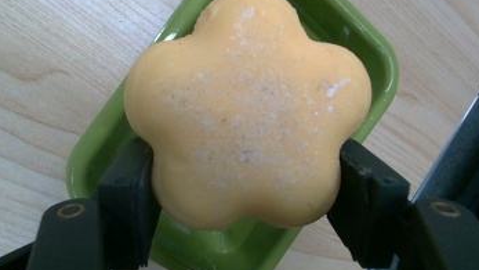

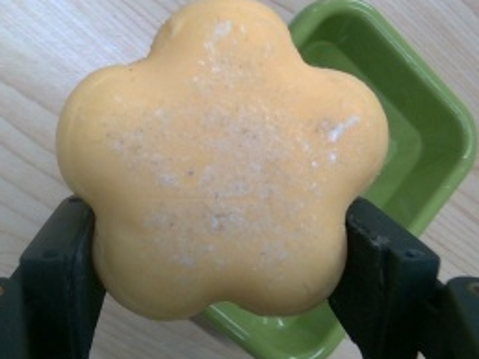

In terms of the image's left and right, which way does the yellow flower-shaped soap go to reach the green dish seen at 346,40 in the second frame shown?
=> right
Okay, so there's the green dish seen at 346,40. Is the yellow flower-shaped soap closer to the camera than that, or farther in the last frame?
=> closer
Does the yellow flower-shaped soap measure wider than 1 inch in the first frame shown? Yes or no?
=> yes
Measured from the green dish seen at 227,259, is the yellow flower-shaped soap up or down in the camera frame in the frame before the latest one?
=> up
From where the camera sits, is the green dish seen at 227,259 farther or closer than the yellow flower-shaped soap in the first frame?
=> farther
